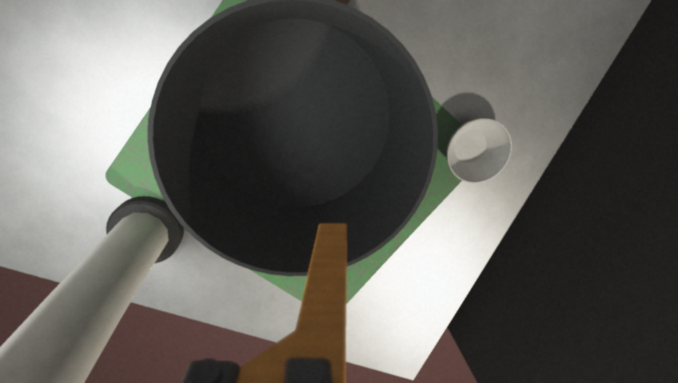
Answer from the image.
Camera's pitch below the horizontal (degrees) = 69
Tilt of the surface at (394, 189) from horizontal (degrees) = 89
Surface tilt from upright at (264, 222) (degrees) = 2
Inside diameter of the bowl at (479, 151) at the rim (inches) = 3.2
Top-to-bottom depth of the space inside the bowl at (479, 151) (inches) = 1.1
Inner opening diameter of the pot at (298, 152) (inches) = 9.4
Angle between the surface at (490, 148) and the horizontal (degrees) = 41
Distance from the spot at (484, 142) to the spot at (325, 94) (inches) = 8.7
